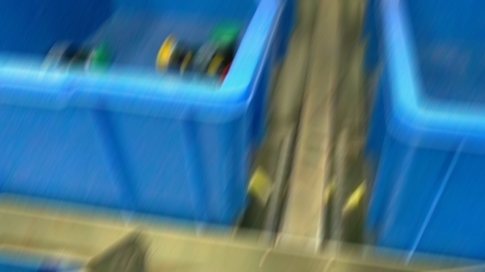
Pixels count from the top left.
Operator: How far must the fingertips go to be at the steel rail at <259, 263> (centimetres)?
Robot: 26.3
